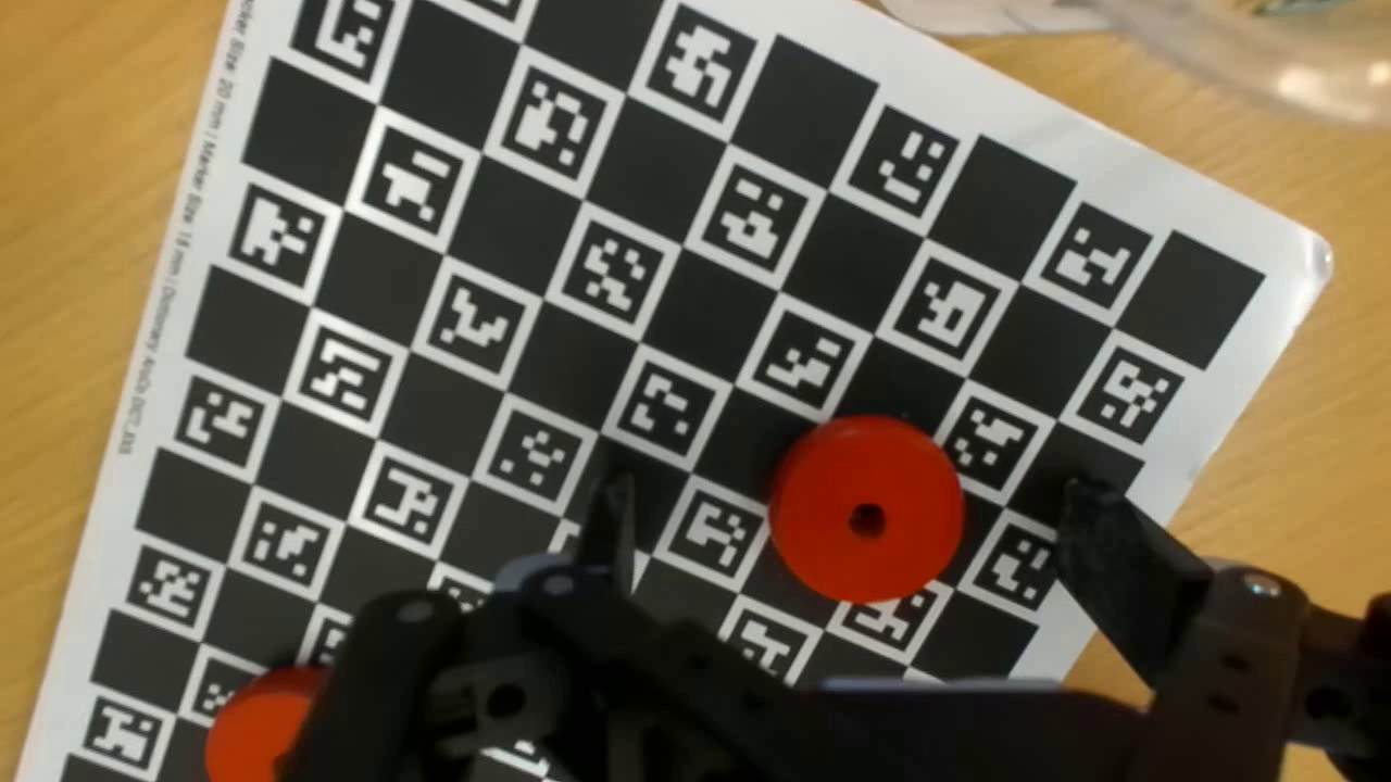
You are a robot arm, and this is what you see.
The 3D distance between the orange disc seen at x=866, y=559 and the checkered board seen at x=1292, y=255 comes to 96 mm.
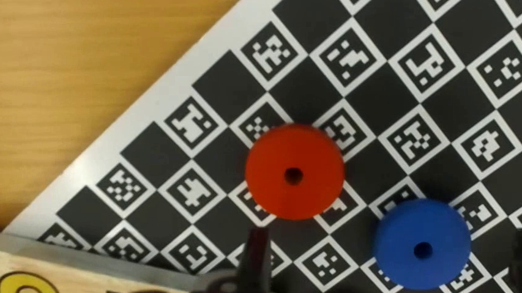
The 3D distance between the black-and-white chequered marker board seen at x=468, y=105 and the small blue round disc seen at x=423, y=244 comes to 57 mm.
